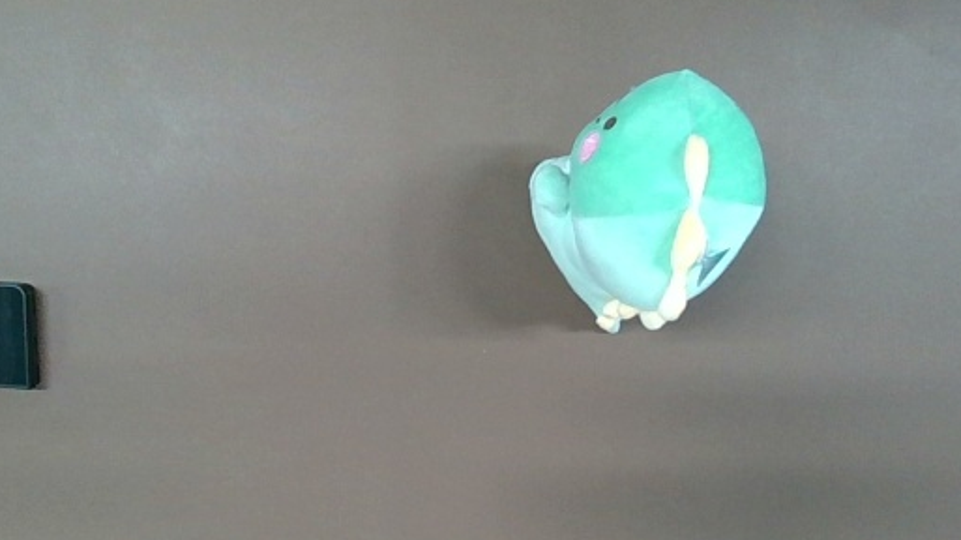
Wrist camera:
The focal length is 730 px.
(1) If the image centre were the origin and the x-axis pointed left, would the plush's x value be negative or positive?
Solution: negative
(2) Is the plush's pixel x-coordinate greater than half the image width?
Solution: yes
